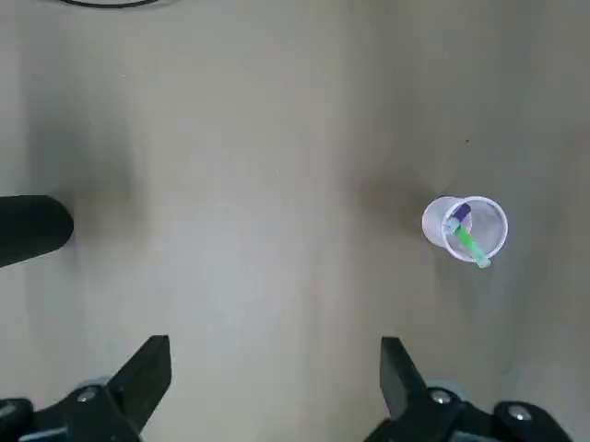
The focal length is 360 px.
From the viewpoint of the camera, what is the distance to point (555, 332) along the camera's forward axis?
0.60m

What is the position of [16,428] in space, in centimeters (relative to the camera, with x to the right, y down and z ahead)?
(-7.0, 5.1, 8.9)

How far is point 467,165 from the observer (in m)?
0.57

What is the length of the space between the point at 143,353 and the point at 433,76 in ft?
1.90

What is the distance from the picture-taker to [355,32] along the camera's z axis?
1.795ft

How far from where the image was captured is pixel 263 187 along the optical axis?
0.58 meters

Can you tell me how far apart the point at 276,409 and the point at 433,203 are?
0.45 metres

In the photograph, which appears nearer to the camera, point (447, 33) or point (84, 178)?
point (447, 33)

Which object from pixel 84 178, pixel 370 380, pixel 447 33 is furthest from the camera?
pixel 370 380

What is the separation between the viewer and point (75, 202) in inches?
23.11

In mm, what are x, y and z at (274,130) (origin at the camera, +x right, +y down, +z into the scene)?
(-35, -152, 568)

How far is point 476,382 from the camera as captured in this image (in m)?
0.62

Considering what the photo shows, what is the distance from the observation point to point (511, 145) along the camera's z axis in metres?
0.56

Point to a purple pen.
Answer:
(462,213)

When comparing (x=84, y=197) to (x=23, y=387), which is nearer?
(x=84, y=197)

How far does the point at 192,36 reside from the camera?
1.810ft

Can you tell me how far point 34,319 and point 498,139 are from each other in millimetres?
832

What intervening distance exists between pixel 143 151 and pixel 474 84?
53.5 cm
